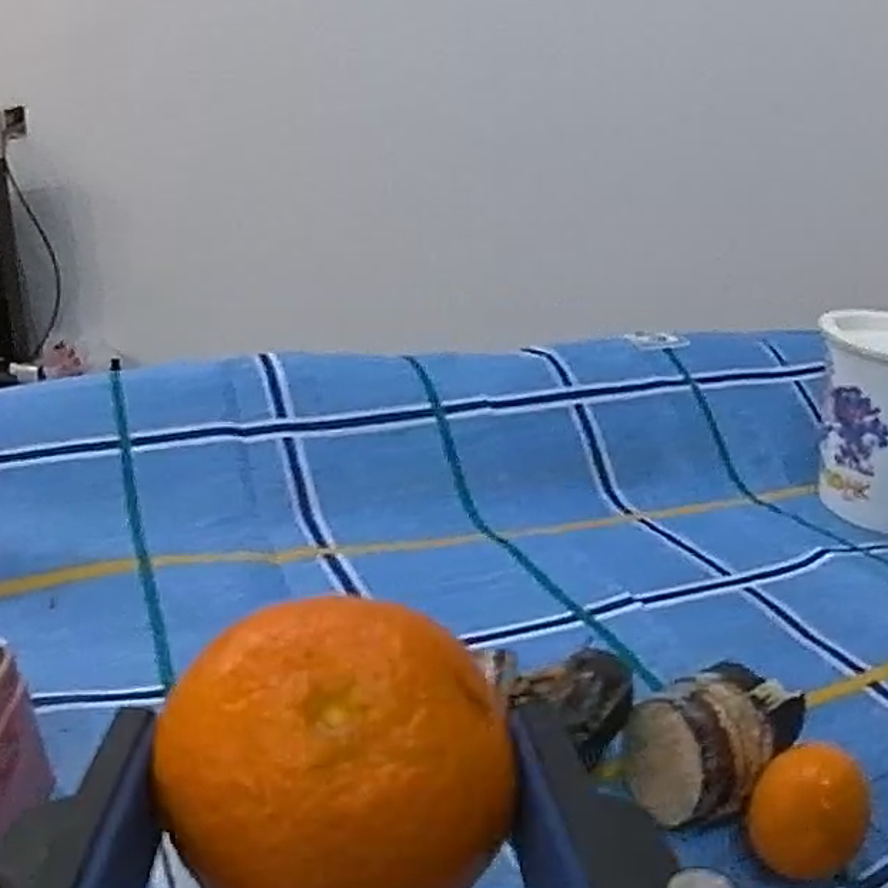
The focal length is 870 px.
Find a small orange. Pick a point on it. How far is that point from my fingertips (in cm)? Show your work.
Where the fingertips would meet: at (334, 735), depth ≈ 13.1 cm
Small orange: at (331, 751), depth ≈ 9.4 cm
Forward = object depth - fingertip depth = 9.4 - 13.1 = -3.7 cm
Right of the fingertips ≈ 0.0 cm
Down from the fingertips ≈ -0.8 cm
Distance = √(forward² + right² + down²) = √((-3.7)² + 0.0² + (-0.8)²) = 3.8 cm
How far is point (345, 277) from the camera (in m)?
1.498
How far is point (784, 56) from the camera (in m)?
1.043
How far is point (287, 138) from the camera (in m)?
1.441
